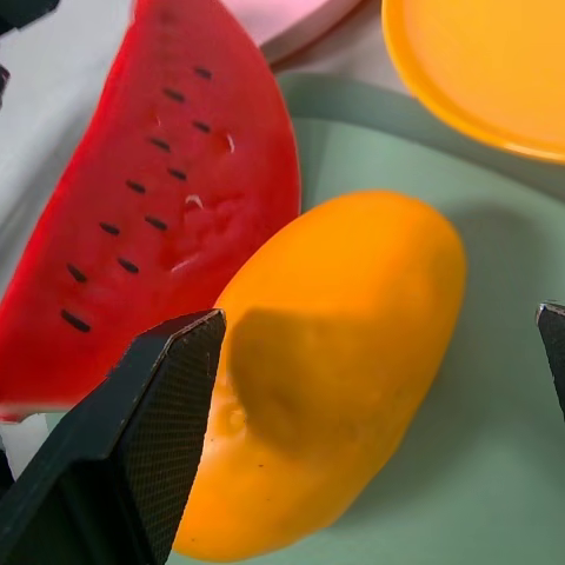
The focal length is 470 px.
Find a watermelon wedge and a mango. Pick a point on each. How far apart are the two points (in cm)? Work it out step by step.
Watermelon wedge: pixel (180, 181), depth ≈ 15.1 cm
Mango: pixel (343, 308), depth ≈ 10.0 cm
Gap in the image plane ≈ 6.4 cm
Depth gap = 15.1 − 10.0 = 5.1 cm
Straight-line distance = √(gap in the image plane² + depth gap²) = √(6.4² + 5.1²) = 8.2 cm
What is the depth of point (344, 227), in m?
0.11
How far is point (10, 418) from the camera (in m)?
0.12
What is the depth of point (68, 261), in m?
0.13
